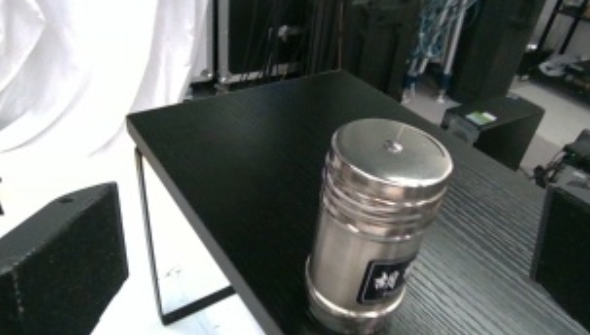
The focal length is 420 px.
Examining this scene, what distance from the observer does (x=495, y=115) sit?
156.8 cm

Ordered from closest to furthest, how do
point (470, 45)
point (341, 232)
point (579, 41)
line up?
1. point (341, 232)
2. point (470, 45)
3. point (579, 41)

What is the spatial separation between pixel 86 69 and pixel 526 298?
5.802ft

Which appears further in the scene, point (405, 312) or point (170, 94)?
point (170, 94)

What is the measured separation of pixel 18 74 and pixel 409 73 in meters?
1.814

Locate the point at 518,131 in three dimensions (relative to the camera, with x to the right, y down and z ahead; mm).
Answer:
(849, -136, 1613)

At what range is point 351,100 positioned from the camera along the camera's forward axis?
34.8 cm

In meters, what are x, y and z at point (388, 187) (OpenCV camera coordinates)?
(0.028, 0.006, 0.127)

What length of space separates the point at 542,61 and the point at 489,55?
89.0 cm

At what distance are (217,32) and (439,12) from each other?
108.7 cm

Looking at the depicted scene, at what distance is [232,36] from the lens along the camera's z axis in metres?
1.980

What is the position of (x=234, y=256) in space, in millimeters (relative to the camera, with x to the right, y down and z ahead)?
(-29, 42, 200)

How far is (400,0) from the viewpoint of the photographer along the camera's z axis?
189.3 centimetres

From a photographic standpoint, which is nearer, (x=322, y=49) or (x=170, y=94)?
(x=322, y=49)

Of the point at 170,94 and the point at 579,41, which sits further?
the point at 579,41

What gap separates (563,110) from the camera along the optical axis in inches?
99.72

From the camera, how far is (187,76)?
6.082 ft

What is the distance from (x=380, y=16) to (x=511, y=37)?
76.7 cm

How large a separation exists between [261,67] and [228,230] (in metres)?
2.009

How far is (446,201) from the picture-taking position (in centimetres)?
25.2

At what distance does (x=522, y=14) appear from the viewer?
2085mm

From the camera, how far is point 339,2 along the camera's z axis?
4.358ft

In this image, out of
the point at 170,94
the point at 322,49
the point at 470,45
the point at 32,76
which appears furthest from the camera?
the point at 470,45
